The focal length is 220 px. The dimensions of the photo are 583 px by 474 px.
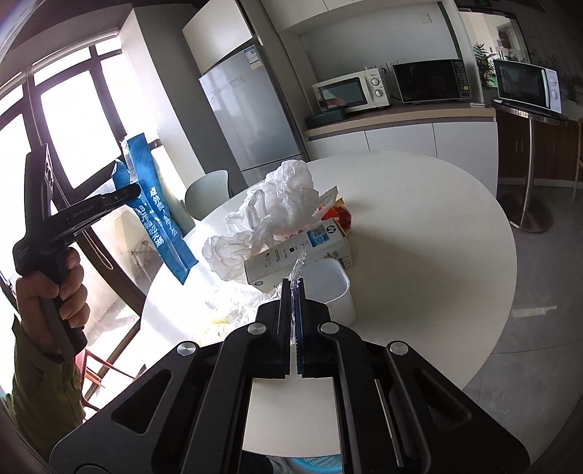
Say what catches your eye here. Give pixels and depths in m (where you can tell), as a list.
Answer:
- table (437, 233): 0.278 m
- orange snack packet (341, 215)
- clear plastic film (298, 263)
- crumpled white plastic bag (276, 208): 0.251 m
- white container (337, 288): 0.236 m

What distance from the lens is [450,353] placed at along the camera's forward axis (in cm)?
14.8

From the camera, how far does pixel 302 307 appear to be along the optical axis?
0.098 metres

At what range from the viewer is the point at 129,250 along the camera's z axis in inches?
61.28

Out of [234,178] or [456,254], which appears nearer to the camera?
[456,254]

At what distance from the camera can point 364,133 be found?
1.128 m

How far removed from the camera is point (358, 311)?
238 millimetres

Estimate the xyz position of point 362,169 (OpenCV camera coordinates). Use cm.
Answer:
(19.2, -16.3, 56.3)

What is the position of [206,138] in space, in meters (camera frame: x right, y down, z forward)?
(-0.616, -0.686, 1.489)

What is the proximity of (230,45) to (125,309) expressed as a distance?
2285mm

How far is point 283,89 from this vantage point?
1167 millimetres

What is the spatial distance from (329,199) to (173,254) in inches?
8.52

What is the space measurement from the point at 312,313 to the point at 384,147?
1.249m

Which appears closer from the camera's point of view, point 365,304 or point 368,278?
point 365,304

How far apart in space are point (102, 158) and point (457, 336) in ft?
6.754

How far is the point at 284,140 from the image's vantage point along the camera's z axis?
4.263 feet

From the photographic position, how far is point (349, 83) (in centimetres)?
108.8

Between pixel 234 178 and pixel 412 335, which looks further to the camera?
pixel 234 178
